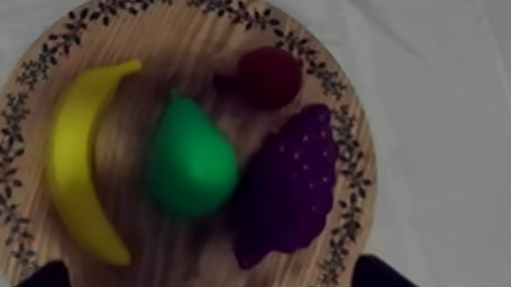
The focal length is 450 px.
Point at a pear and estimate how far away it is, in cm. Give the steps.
Location: (191, 176)
Endpoints: (173, 213), (211, 120)
Apparent size = √((211 - 173)² + (213 - 120)²) = 100 px
True size ≈ 6.5 cm
Depth = focal length · true size / apparent size = 450 · 6.5 / 100 = 29.2 cm
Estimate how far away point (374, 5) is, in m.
0.365
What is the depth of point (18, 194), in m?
0.292
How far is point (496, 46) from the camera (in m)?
0.395
